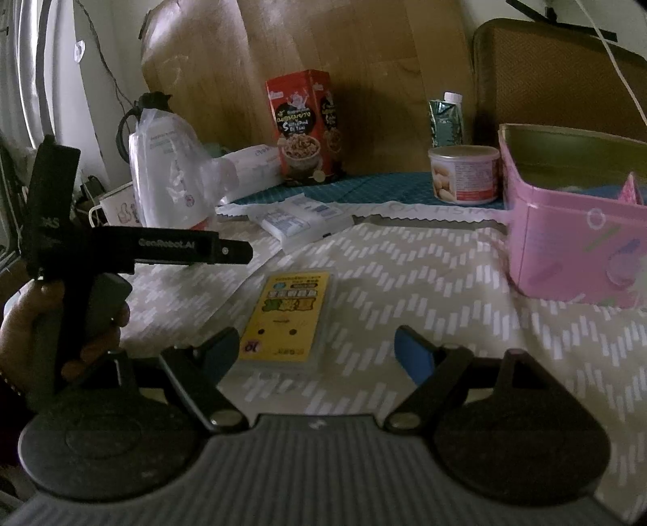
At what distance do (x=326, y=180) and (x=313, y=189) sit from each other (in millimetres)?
38

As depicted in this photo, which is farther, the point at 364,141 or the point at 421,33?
the point at 364,141

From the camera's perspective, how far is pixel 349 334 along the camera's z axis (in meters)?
0.161

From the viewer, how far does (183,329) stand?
19.7 cm

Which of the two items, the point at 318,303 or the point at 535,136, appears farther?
the point at 535,136

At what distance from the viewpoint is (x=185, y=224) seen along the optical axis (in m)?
0.310

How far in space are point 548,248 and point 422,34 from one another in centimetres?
41.9

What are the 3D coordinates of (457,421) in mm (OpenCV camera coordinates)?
(30, 34, 51)

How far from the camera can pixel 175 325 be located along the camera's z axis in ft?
0.662

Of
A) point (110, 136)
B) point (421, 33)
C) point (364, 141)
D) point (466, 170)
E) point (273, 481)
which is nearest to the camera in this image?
point (273, 481)

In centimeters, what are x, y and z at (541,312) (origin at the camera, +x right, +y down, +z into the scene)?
(13.0, 3.1, 13.4)

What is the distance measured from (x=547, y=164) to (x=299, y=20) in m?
0.477

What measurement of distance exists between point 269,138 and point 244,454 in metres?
0.620

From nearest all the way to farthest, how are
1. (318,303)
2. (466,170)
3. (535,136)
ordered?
(318,303), (466,170), (535,136)

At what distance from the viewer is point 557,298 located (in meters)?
0.136

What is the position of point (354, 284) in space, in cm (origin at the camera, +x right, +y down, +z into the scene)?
(2.6, 1.6, 20.0)

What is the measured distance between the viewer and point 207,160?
33.5cm

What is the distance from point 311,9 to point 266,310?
52.4cm

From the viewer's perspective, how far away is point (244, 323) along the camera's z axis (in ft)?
0.622

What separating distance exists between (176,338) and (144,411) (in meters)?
0.150

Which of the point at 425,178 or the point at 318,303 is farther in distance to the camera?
the point at 425,178

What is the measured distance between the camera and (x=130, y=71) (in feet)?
1.961

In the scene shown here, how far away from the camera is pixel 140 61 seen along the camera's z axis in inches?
22.64
